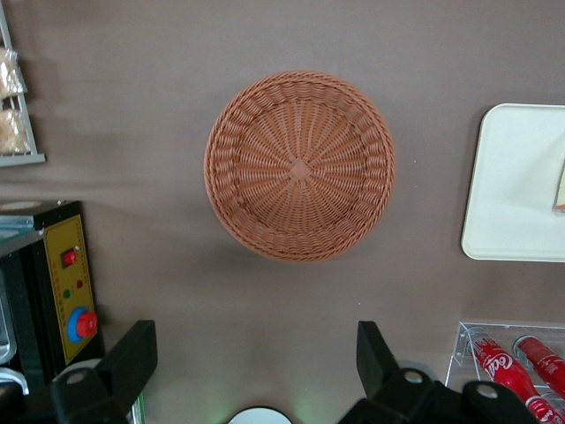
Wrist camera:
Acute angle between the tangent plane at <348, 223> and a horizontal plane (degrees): 56
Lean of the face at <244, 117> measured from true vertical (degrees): 41
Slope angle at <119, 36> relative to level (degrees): 0
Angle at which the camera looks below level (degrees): 76
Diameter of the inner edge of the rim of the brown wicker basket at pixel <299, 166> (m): 0.27
